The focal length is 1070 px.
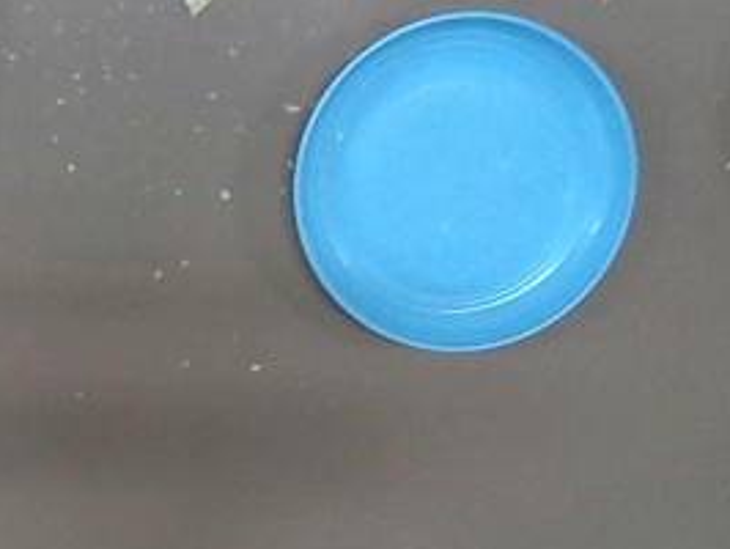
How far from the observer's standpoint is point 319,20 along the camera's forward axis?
0.61 metres

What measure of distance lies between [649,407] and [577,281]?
0.11 meters

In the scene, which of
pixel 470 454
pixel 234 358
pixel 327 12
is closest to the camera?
pixel 327 12

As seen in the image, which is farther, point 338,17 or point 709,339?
point 709,339

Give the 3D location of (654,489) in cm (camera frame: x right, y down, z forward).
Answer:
(18.1, 13.7, 72.7)

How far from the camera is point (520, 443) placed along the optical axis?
70.3cm

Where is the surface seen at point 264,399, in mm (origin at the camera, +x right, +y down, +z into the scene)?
(-64, 78, 667)

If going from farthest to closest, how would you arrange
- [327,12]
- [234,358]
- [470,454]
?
[470,454] → [234,358] → [327,12]

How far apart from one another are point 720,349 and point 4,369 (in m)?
0.45

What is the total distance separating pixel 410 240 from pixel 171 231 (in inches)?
5.63

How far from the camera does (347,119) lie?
626 millimetres

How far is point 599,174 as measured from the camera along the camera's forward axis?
657 millimetres

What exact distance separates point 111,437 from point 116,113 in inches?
8.00

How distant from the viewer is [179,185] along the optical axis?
62.4 centimetres

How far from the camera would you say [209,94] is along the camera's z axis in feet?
2.02

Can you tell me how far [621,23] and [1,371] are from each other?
425mm

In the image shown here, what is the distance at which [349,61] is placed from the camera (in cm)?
62.4

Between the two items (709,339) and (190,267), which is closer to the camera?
(190,267)

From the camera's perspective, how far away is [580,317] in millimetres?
689

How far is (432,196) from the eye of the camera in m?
0.65

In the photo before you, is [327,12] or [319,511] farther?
[319,511]

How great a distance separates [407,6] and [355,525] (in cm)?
32.6

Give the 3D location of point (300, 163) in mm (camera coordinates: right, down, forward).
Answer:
(-38, -64, 610)
